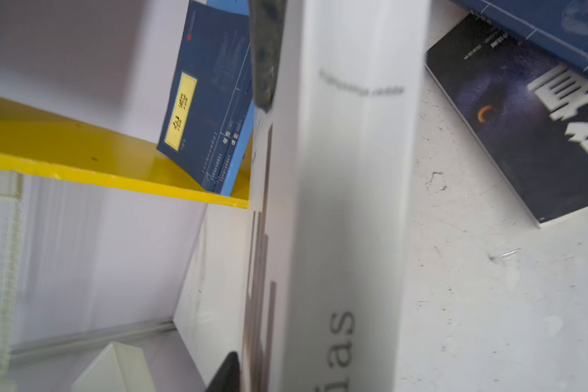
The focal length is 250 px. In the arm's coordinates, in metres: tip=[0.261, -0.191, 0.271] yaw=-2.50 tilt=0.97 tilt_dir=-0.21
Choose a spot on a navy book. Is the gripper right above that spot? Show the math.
Navy book: at (562, 25)
Going straight down, the gripper lands at: (447, 308)
Offset right in the image ≈ 0.115 m
Offset up in the image ≈ 0.206 m
Image right, in the arm's axes = (cos(yaw), sin(yaw)) = (cos(-2.50), sin(-2.50)) = (-0.801, -0.598)
Image up, in the arm's axes = (-sin(yaw), cos(yaw)) = (0.598, -0.801)
Move = offset right · image right + offset up · image up = 0.115 · (-0.801, -0.598) + 0.206 · (0.598, -0.801) = (0.031, -0.234) m
Target = tip + move = (0.261, -0.191) + (0.031, -0.234) = (0.292, -0.425) m
Distance to move = √(0.031² + (-0.234)²) = 0.236 m
Lined up (within 0.02 m)? 0.236 ≥ 0.02, so no
